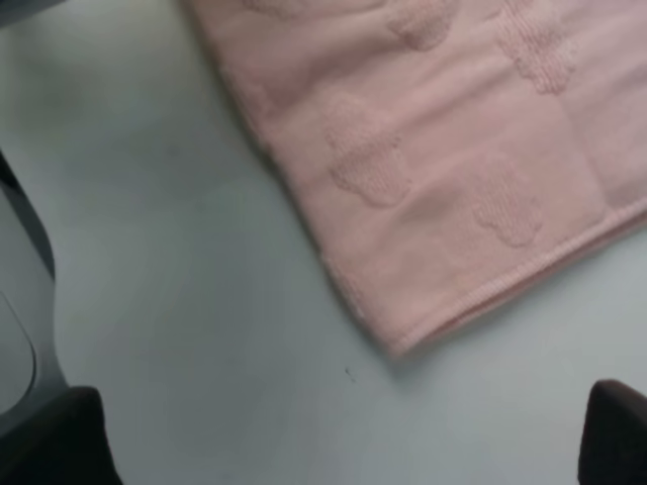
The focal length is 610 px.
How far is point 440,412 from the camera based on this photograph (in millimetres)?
258

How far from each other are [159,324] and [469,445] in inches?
5.43

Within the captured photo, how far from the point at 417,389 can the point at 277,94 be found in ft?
0.439

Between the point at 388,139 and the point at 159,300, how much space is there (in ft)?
0.375

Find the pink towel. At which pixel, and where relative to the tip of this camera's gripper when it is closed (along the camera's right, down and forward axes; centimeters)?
(425,132), offset (3.7, -7.5, 12.8)

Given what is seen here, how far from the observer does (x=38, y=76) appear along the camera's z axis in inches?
10.01

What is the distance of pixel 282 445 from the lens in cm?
25.5

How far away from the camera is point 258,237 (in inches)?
10.05

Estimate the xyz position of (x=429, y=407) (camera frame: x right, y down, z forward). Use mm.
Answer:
(43, 68, 258)

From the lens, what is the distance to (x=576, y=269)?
25.7 cm

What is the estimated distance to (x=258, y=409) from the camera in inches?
10.02

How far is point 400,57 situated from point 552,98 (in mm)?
63

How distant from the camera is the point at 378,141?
24.8 centimetres

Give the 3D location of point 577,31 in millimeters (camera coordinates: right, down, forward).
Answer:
(100, -85, 248)

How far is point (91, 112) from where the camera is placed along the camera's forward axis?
25.4 centimetres
